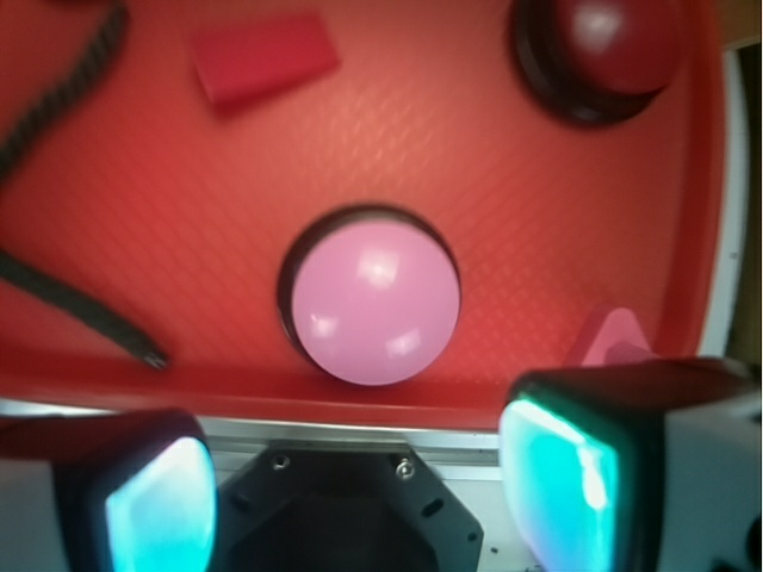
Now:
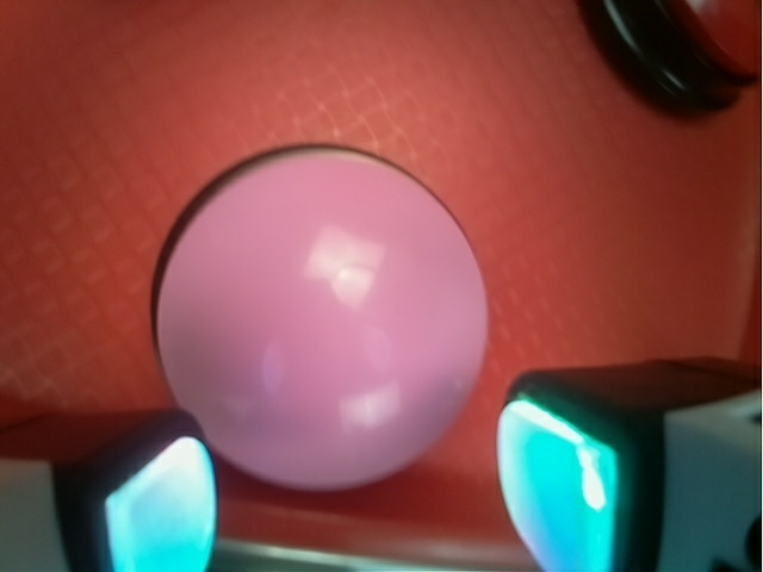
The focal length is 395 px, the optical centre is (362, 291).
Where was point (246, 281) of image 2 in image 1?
[333, 290]
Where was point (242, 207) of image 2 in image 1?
[326, 255]
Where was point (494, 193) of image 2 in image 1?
[465, 207]
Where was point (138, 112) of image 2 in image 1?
[248, 196]
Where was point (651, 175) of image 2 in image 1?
[578, 174]
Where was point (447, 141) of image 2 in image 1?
[432, 180]
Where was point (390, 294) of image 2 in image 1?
[404, 287]
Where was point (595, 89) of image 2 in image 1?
[530, 123]
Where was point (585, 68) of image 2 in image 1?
[522, 109]
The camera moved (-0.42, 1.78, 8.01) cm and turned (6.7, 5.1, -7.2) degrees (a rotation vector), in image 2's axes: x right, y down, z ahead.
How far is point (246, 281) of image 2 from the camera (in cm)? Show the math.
Match in image 1: (333, 290)
Lens distortion: small
Without the rotation = (333, 290) rotated by (-6.7, -5.1, 7.2) degrees = (295, 331)
Disparity in y = 331 - 281 = 50 px
Pixels from centre = 331 - 291 = 40 px
Depth = (focal length * move down - pixels from centre * move ahead) / disparity = (395 * 1.78 - 40 * 8.01) / 50 = (703.1 - 320.4) / 50 = 382.7 / 50 = 7.7 cm
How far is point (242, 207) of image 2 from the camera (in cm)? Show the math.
Match in image 1: (326, 255)
Lens distortion: small
Without the rotation = (326, 255) rotated by (-6.7, -5.1, 7.2) degrees = (292, 295)
Disparity in y = 295 - 207 = 88 px
Pixels from centre = 295 - 291 = 4 px
Depth = (focal length * move down - pixels from centre * move ahead) / disparity = (395 * 1.78 - 4 * 8.01) / 88 = (703.1 - 32.04) / 88 = 671.06 / 88 = 7.6 cm
